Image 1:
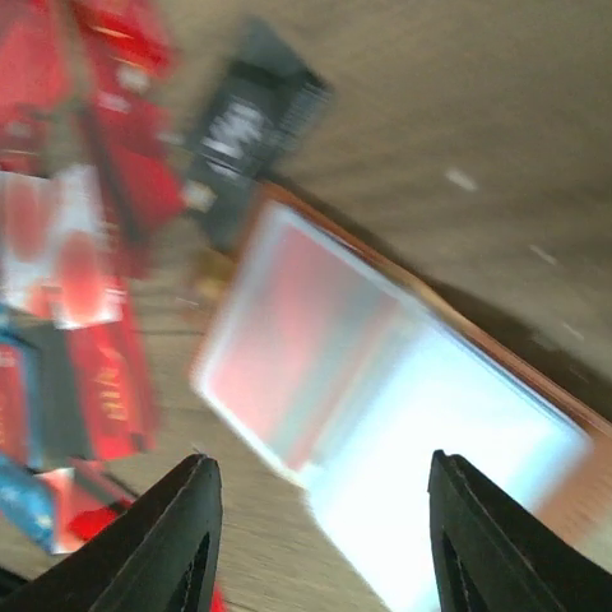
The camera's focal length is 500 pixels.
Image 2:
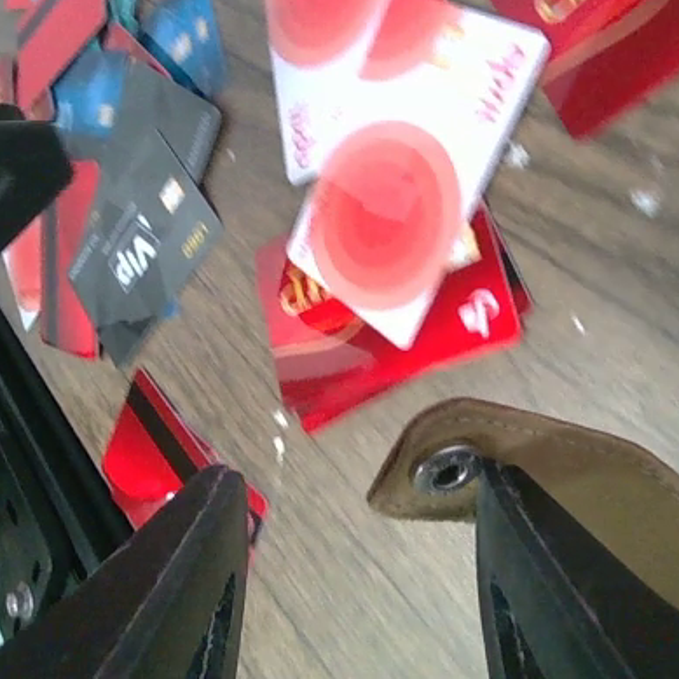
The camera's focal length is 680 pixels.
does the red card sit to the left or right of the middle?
left
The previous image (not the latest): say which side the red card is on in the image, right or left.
left
